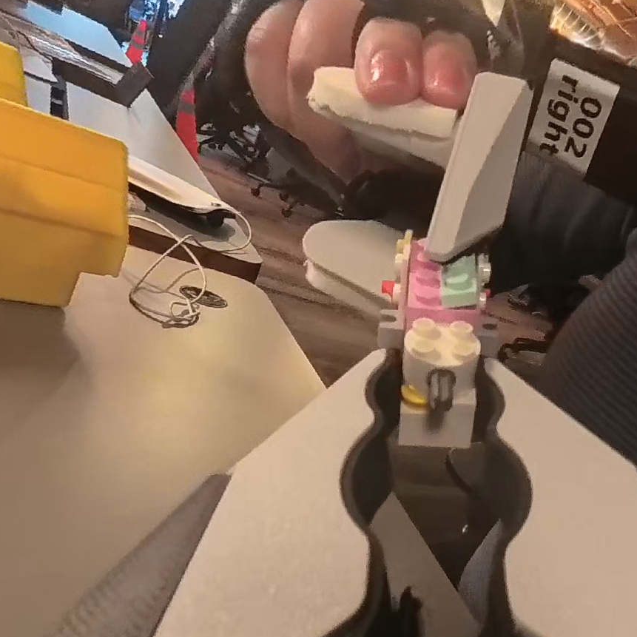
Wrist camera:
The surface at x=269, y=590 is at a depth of 3 in.
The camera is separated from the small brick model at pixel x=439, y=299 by 5 in.
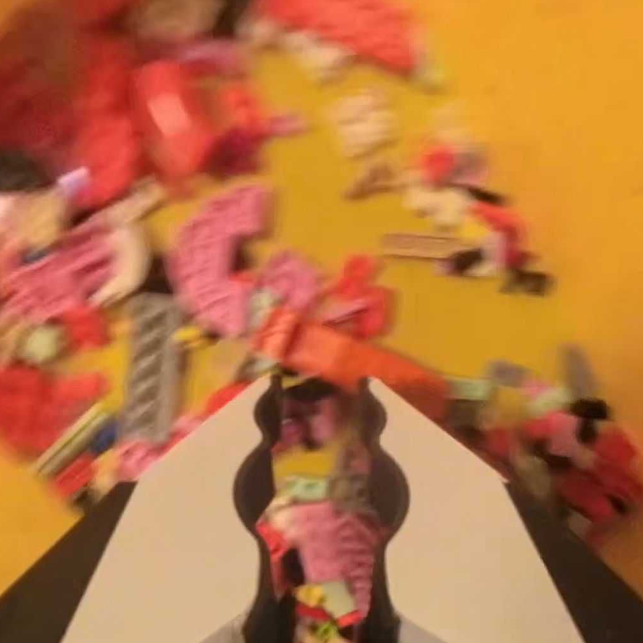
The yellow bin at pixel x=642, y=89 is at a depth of 5 in.
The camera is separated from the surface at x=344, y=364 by 7 in.
